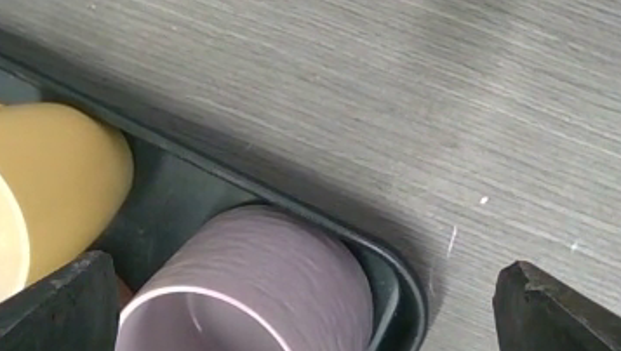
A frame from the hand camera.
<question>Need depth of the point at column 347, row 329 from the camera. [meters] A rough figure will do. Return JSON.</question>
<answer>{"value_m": 0.33}</answer>
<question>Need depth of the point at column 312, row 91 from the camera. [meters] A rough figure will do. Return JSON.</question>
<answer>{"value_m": 0.35}</answer>
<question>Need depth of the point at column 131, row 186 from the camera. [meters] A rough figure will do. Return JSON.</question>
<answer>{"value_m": 0.39}</answer>
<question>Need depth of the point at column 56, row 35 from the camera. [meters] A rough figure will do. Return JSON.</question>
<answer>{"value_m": 0.38}</answer>
